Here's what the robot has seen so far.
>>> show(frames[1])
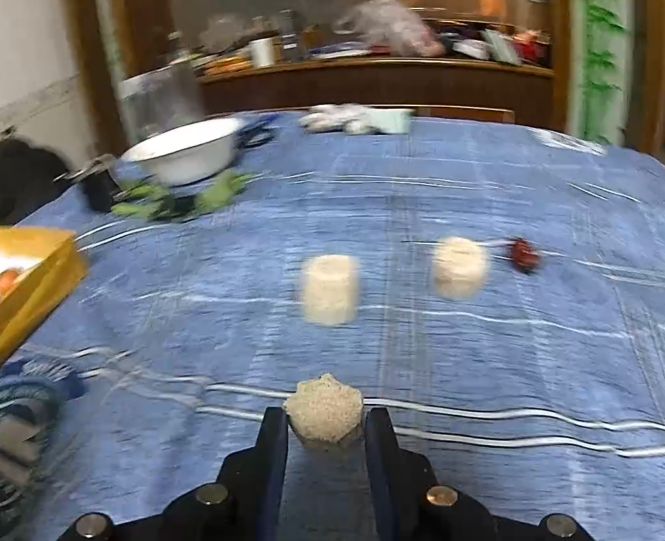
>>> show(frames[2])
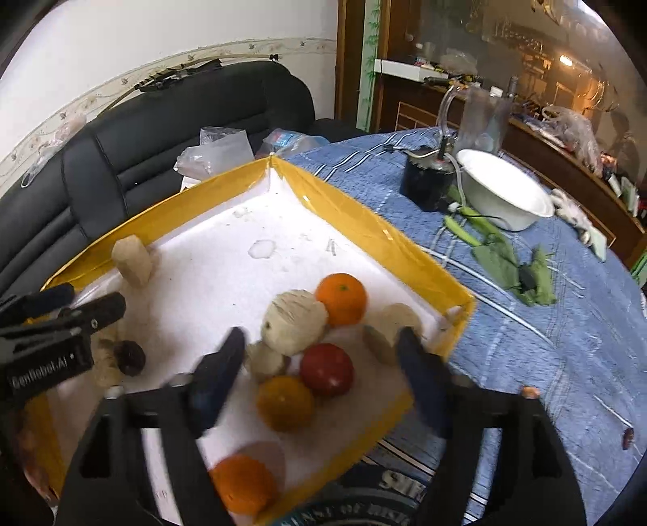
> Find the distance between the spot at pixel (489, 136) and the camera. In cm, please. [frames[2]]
The depth is 28.2 cm.
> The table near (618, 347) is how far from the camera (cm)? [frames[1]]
It's about 18.7 cm away.
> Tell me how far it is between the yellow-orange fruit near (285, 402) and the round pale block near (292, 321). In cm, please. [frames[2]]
About 4.3 cm apart.
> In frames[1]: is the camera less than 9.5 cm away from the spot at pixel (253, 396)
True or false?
False
